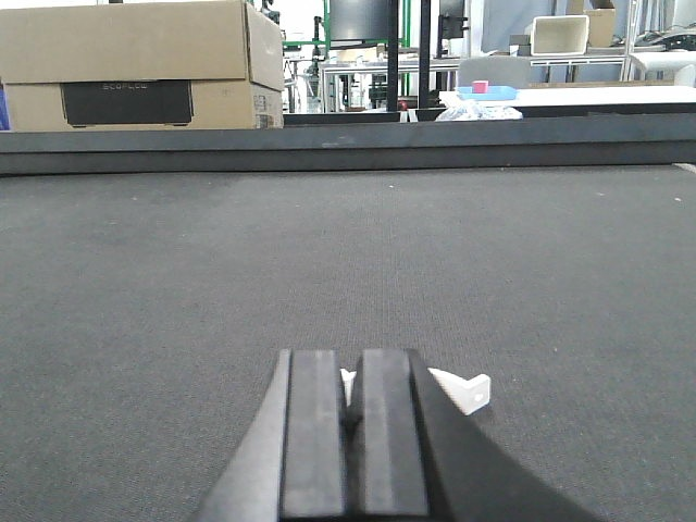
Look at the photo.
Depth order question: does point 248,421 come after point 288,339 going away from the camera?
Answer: no
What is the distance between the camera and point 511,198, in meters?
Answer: 0.778 metres
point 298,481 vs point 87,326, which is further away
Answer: point 87,326
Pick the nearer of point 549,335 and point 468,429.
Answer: point 468,429
